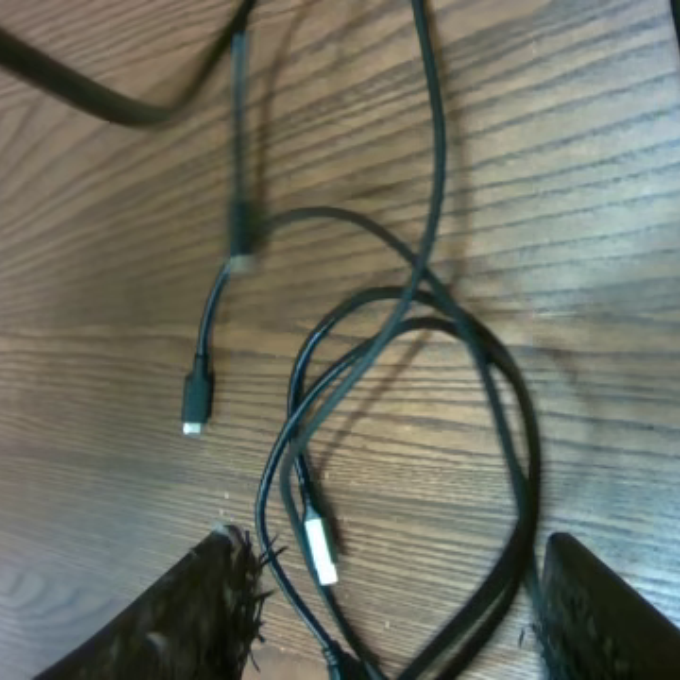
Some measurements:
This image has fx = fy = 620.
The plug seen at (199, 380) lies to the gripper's left.
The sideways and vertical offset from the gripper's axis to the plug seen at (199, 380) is 97 millimeters to the left and 66 millimeters down.
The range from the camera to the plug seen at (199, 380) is 285 millimeters.
